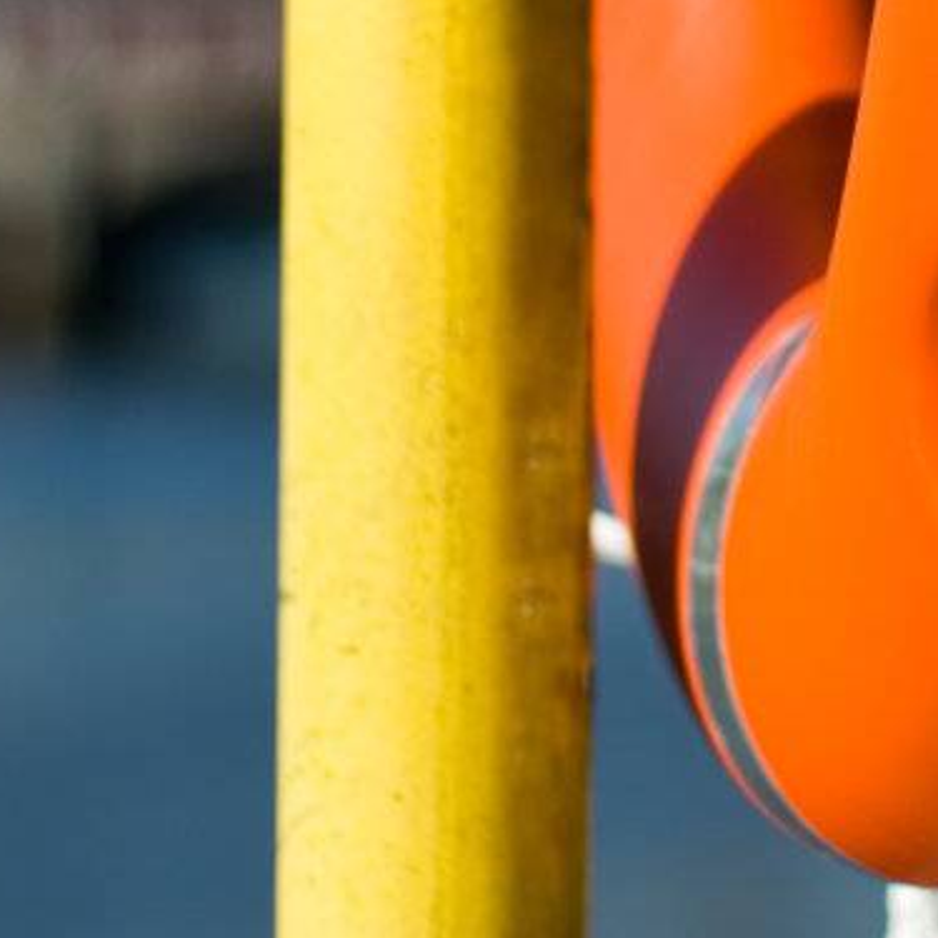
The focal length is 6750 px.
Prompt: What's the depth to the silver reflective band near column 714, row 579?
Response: Approx. 163 centimeters.

